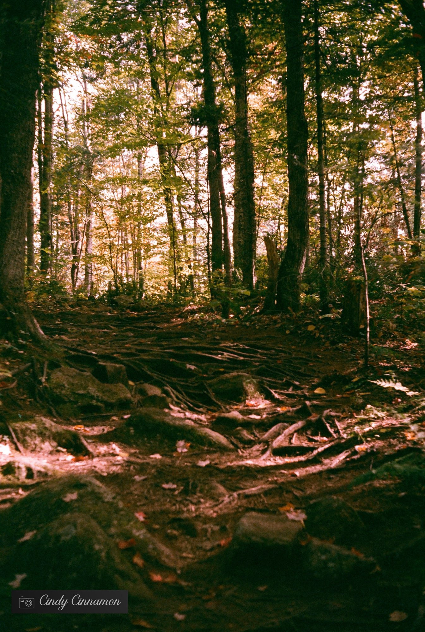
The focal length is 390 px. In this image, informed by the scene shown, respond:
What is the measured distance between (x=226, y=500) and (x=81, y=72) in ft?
53.9

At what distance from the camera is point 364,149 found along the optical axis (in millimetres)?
5457

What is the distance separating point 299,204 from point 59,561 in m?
8.52

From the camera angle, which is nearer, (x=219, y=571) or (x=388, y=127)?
(x=219, y=571)

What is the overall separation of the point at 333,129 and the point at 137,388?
461 inches

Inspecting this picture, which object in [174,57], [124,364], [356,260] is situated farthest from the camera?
[174,57]

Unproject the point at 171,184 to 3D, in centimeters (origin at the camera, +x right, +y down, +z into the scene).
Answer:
(-146, -468, 1403)

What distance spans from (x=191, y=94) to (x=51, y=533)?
25.3m

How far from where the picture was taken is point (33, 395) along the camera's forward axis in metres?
5.16

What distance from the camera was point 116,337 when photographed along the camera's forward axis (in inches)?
327

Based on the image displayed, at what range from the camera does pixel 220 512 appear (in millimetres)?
3293

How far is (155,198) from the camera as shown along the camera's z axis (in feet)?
50.5

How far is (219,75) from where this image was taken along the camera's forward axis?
1262cm

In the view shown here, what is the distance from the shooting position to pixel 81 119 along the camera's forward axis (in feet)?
52.0

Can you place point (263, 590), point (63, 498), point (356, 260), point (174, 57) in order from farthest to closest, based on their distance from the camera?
point (174, 57), point (356, 260), point (63, 498), point (263, 590)

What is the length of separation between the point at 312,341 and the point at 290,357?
3.28 ft

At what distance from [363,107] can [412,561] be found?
5890mm

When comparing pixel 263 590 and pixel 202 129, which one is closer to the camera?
pixel 263 590

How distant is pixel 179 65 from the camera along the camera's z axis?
1327 centimetres

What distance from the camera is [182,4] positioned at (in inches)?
455

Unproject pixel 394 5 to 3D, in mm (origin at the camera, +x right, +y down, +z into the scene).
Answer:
(3336, -5680, 7215)

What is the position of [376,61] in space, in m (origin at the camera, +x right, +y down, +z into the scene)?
(2.67, -4.14, 6.42)

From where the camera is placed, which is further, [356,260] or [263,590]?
[356,260]
